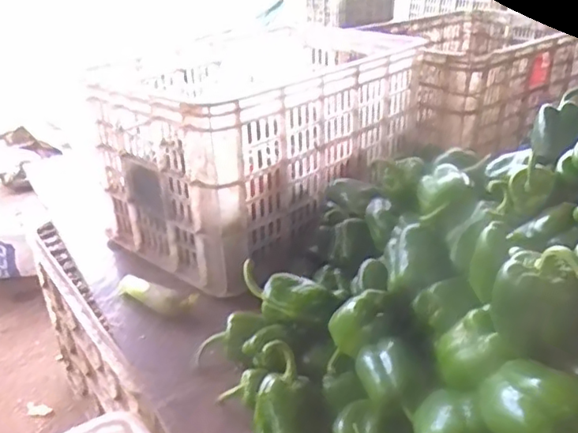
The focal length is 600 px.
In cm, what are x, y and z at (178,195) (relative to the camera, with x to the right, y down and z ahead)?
(-16.4, -3.1, 88.7)

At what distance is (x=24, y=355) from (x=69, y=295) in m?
0.54

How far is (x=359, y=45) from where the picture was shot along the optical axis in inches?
48.86

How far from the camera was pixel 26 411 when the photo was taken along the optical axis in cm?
125.5

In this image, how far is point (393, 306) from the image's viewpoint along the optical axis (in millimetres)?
644

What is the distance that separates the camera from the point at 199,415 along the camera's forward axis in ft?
2.29

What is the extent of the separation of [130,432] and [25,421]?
1.917 feet

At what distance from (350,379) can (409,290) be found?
0.12 m

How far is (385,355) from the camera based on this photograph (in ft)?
1.98

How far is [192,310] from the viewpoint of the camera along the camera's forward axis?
856mm

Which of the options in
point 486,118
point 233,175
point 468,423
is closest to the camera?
point 468,423

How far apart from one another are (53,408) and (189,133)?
0.78 metres

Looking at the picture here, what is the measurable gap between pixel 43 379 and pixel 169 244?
25.73 inches

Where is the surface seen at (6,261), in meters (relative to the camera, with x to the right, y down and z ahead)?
(-0.816, 0.129, 1.737)

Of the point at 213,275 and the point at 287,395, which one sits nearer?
the point at 287,395

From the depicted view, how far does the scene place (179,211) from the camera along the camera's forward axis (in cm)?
90.1

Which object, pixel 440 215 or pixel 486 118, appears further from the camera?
pixel 486 118

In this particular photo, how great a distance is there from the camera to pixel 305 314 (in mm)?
716

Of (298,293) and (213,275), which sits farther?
(213,275)

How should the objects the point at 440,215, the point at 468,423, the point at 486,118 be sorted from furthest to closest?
the point at 486,118 > the point at 440,215 > the point at 468,423

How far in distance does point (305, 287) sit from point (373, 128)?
0.44 meters

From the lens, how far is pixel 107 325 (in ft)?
2.87

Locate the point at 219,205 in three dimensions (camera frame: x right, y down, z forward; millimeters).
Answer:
(-97, -16, 836)
